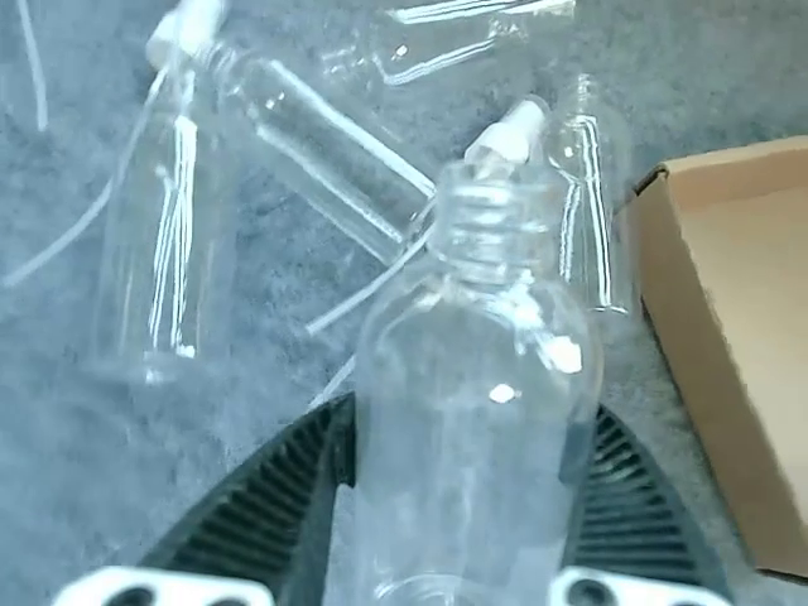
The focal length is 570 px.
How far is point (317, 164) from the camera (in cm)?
24.1
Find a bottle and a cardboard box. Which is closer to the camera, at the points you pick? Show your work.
Bottle: pixel (167, 261), depth ≈ 21.7 cm
Cardboard box: pixel (722, 215), depth ≈ 26.2 cm
Comparison: 21.7 < 26.2
Closer to the camera: bottle
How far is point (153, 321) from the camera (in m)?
0.209
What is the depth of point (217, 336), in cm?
21.1
